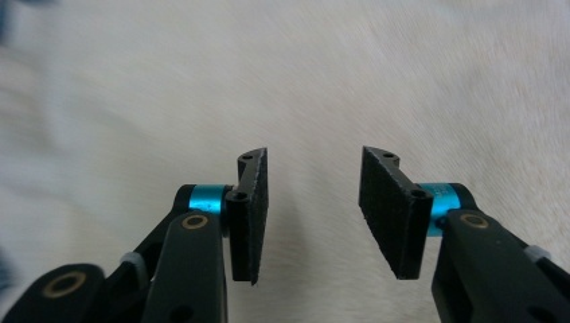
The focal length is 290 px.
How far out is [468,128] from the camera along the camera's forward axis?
160 mm

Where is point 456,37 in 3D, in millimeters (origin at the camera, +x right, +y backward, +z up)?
(110, -185, 79)

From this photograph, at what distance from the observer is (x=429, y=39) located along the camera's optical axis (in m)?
0.183

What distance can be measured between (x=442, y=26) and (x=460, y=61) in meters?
0.029

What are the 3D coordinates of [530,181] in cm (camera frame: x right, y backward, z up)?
(12.4, -14.6, -1.0)

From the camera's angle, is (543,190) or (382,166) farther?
(543,190)

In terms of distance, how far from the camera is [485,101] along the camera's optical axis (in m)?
0.166

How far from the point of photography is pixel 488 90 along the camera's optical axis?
0.169m

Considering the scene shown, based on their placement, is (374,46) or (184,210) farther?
(374,46)

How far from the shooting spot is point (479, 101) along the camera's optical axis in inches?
6.56

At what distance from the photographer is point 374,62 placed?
17.7cm

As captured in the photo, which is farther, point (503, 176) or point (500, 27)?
point (500, 27)

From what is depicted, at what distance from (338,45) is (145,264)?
0.165 m

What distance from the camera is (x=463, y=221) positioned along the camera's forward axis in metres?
0.068

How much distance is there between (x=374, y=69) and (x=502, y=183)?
9.1 centimetres

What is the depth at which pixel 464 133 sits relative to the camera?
0.159 meters

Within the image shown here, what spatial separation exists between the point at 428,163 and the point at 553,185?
0.201ft
